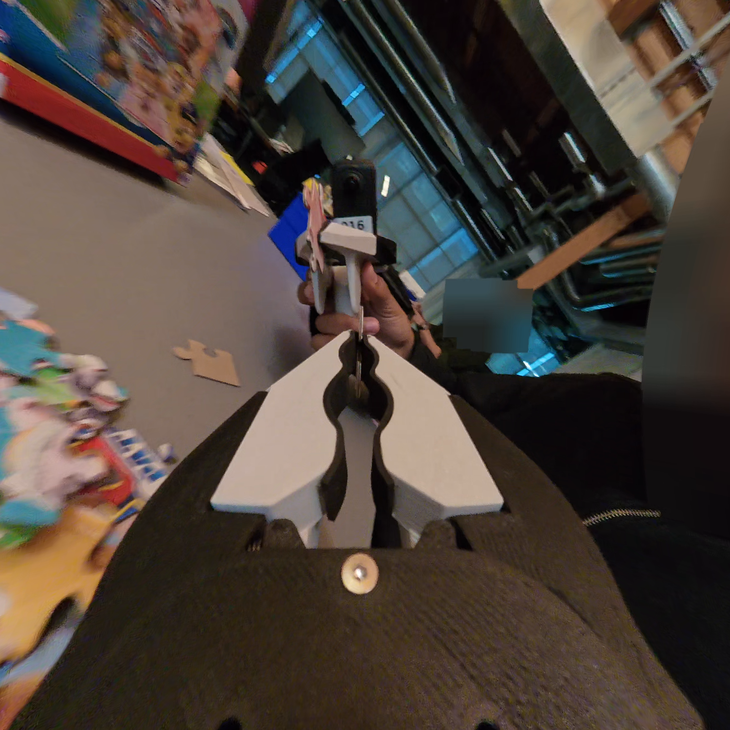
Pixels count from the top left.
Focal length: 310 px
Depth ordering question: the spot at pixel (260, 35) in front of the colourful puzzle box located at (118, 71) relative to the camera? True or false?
false
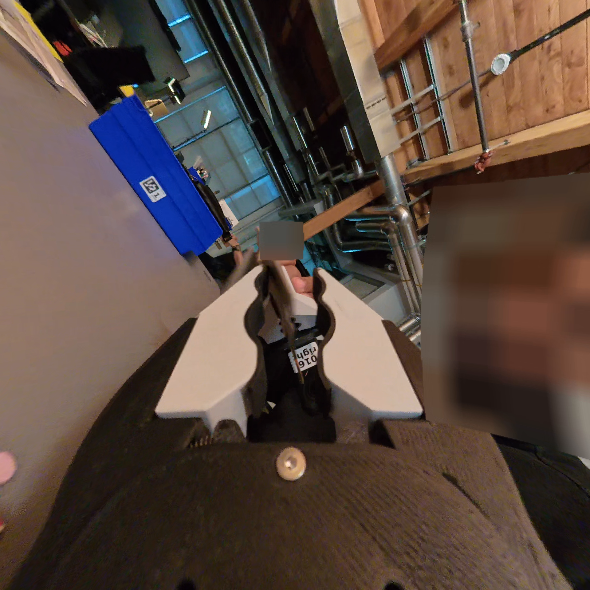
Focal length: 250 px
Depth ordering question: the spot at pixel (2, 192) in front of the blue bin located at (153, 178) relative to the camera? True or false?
true
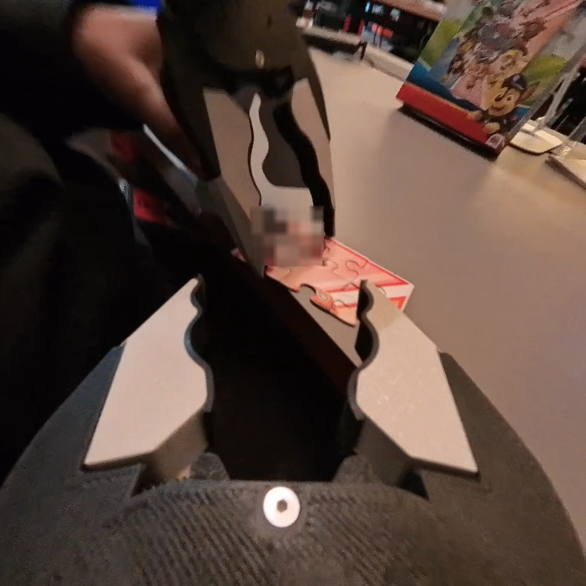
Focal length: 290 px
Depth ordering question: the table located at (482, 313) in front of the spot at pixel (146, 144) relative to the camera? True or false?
true
